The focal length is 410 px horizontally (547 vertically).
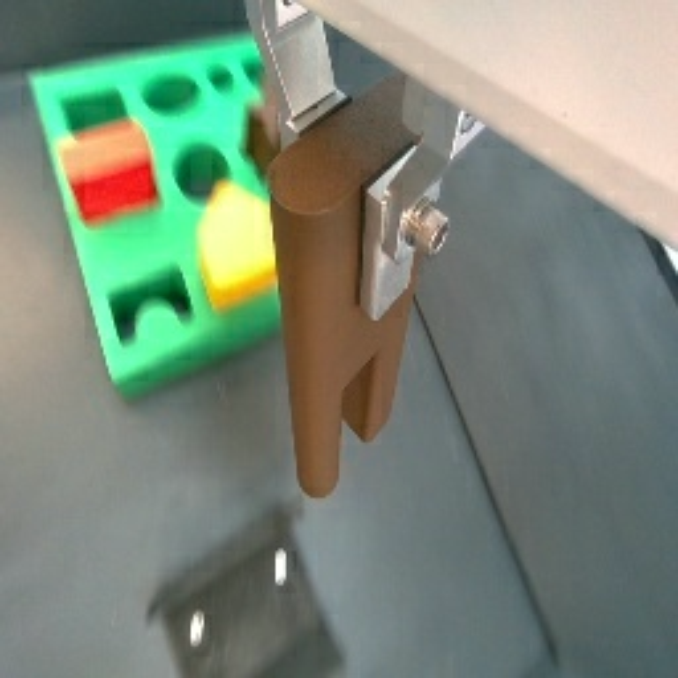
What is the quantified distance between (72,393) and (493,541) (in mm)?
426

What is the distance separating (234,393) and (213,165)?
0.18 m

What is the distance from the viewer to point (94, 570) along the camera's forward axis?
33.1 cm

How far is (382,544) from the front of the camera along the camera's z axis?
0.40 metres

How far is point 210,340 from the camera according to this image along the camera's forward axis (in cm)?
36.1

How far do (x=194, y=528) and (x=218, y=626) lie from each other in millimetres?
64

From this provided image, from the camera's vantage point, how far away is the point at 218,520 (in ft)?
1.21

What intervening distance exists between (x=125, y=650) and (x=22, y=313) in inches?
9.22

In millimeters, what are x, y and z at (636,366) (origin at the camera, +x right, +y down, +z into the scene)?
(281, 19, 376)

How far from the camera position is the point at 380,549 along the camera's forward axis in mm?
401

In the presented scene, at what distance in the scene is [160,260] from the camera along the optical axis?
36.0cm

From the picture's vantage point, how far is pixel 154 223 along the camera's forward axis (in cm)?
36.7

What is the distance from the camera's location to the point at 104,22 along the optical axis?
427 mm

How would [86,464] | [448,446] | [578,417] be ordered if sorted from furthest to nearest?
[448,446] → [578,417] → [86,464]

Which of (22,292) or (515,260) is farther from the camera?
(515,260)

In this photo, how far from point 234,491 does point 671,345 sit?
0.40m

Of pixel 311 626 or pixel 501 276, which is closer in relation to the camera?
pixel 311 626

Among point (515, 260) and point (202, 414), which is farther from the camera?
point (515, 260)

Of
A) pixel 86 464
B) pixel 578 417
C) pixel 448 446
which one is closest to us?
pixel 86 464

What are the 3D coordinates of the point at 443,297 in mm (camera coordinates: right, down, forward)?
(125, -34, 461)

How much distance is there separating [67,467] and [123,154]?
200mm

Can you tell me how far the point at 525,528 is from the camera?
427 millimetres

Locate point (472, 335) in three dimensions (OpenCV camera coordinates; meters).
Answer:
(0.153, -0.003, 0.447)
